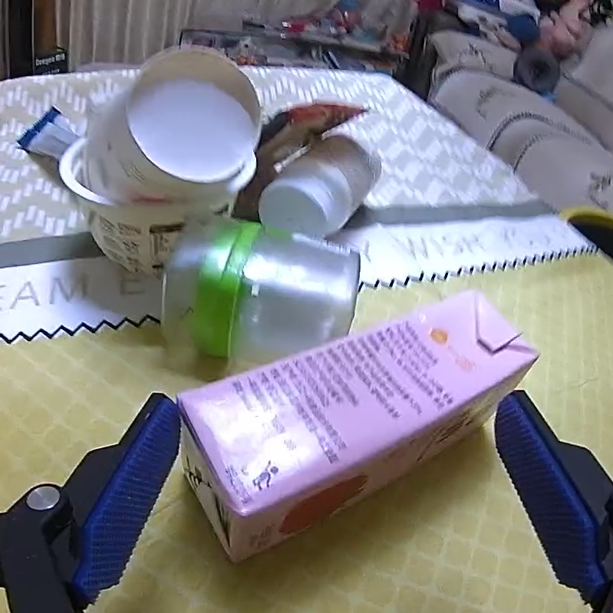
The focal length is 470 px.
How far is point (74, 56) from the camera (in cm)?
222.8
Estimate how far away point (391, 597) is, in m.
0.13
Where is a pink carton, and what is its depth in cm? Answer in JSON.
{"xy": [287, 440], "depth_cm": 11.4}
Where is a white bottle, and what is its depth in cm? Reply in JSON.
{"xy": [325, 184], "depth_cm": 23.9}
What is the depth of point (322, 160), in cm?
24.5
